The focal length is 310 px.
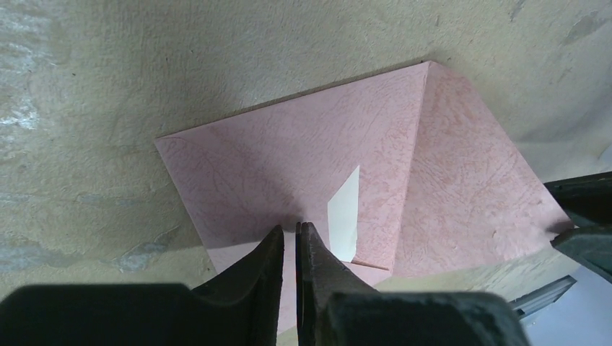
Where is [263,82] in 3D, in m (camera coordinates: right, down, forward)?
(-0.016, -0.031, 0.104)

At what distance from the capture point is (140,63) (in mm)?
85

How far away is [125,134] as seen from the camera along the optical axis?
0.309 ft

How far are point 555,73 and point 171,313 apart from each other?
0.750 ft

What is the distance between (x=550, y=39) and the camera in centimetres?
15.9

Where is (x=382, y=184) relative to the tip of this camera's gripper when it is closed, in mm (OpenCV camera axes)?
(45, -20, 13)

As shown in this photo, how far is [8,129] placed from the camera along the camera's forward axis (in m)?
0.081

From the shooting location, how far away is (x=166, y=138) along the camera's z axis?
0.100m

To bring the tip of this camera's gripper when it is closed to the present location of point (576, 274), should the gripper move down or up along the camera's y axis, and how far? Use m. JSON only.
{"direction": "down", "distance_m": 0.192}

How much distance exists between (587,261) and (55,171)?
0.723ft

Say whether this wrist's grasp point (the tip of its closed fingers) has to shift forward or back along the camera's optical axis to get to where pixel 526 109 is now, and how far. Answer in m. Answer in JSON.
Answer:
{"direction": "forward", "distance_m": 0.041}

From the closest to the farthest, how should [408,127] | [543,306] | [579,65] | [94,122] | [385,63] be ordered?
[94,122]
[385,63]
[408,127]
[579,65]
[543,306]

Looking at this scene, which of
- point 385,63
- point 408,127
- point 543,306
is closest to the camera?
point 385,63

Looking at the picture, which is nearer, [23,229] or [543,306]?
[23,229]

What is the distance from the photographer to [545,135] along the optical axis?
0.721 ft

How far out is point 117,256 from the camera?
118 mm

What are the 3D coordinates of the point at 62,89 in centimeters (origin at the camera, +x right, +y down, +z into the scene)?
(-6.6, -2.3, 8.1)

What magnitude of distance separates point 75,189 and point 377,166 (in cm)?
12.1

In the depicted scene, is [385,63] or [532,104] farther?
[532,104]

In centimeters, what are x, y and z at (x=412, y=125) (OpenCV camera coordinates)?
(4.8, -2.4, 14.6)

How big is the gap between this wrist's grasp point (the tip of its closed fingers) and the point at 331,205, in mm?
21

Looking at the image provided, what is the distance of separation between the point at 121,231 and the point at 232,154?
49 mm

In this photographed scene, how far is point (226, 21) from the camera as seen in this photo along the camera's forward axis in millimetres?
89

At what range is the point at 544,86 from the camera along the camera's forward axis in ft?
0.601

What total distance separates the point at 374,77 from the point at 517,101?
0.365 ft
